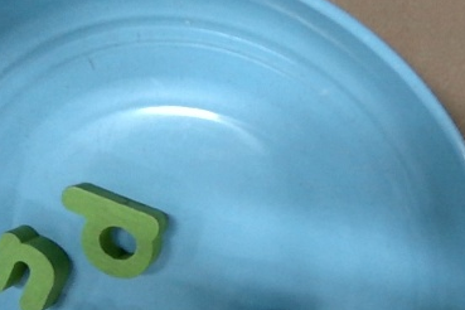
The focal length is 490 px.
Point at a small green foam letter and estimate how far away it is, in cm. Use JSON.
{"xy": [109, 212], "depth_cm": 14.9}
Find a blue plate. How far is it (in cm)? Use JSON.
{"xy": [184, 81], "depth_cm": 14.6}
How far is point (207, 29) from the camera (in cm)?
13.8
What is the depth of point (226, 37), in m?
0.138
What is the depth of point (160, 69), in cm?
14.6
